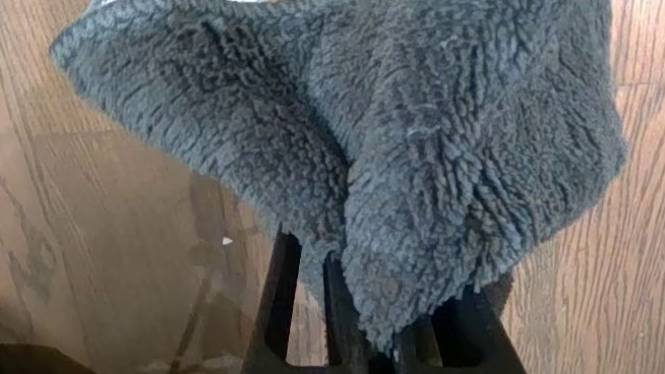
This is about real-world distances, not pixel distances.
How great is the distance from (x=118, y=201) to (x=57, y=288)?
97mm

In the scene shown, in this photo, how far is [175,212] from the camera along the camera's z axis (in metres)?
0.491

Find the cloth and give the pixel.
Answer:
(405, 91)

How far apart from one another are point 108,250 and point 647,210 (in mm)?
412

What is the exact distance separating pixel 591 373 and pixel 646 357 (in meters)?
0.047

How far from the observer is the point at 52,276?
0.513 meters

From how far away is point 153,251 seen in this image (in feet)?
1.654

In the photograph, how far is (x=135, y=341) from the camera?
0.539m

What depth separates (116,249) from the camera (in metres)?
0.503

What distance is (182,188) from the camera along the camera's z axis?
18.99 inches

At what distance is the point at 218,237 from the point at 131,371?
0.154 m

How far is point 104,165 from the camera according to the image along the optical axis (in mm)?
474

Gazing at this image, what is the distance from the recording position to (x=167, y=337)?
538 mm

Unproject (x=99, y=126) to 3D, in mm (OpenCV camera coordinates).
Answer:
(-167, -44, 462)

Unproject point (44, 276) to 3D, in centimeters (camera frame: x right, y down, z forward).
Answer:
(-23.0, 7.1, 51.3)
